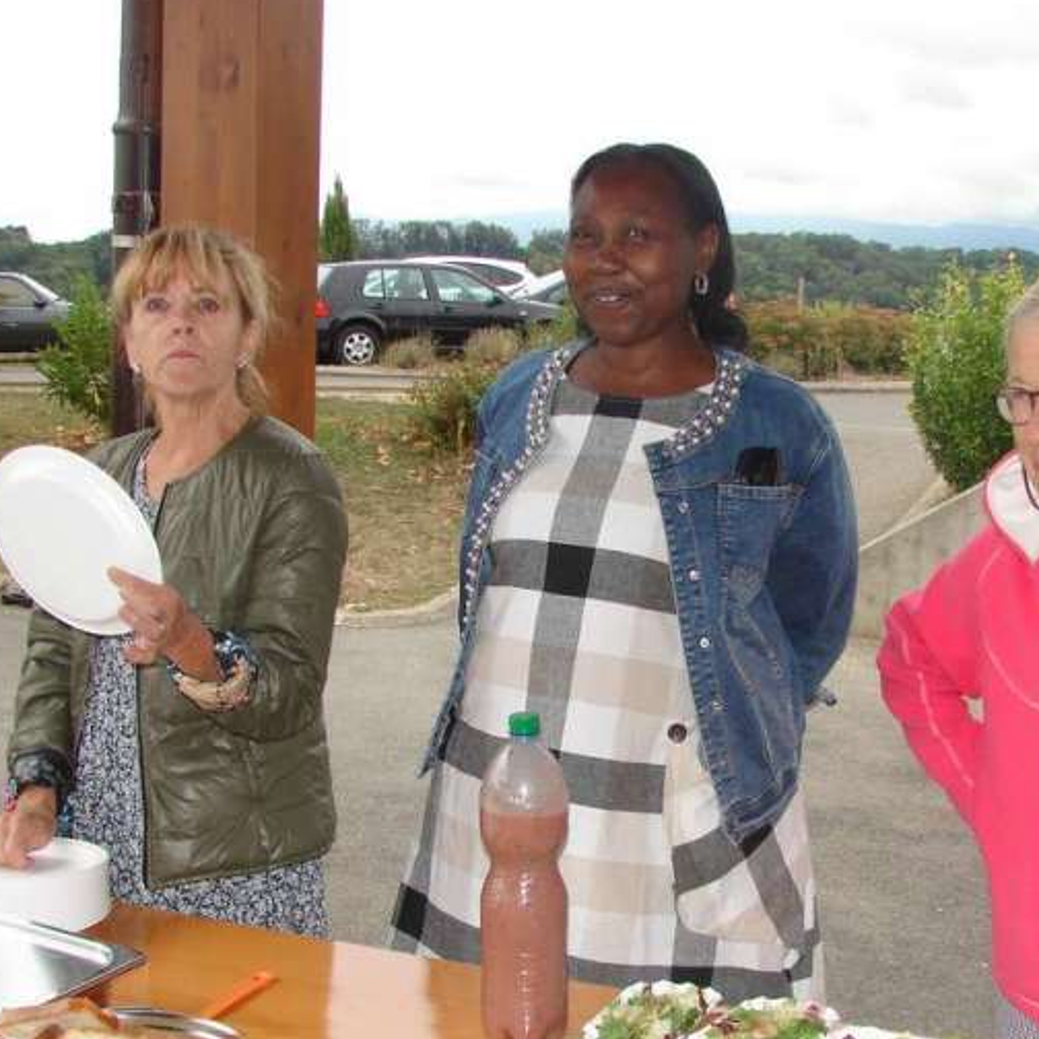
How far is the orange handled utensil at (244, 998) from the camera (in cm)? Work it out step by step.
Edges: (208, 1018), (273, 973)
Physical span ≈ 9.3 cm
Span in pixels = √((273 − 208)² + (1018 − 973)²) = 79 px
Focal length ≈ 1560 px
Distance from the camera = focal length × physical span ÷ span in pixels = 1560 × 9.3 ÷ 79 = 183.6 cm
